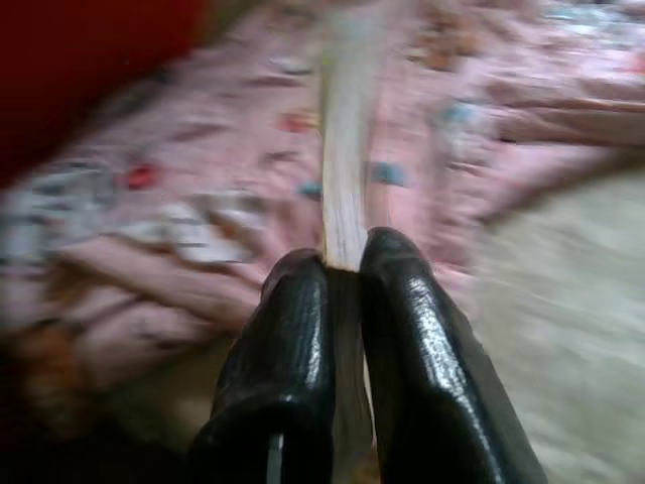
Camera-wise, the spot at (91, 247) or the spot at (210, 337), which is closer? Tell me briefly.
the spot at (210, 337)

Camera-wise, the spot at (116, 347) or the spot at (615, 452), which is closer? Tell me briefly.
the spot at (615, 452)

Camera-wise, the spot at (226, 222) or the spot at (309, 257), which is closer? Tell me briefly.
the spot at (309, 257)

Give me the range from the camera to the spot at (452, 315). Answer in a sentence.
Its depth is about 2.5in.

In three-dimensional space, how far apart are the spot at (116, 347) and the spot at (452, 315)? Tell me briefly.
approx 15.8in

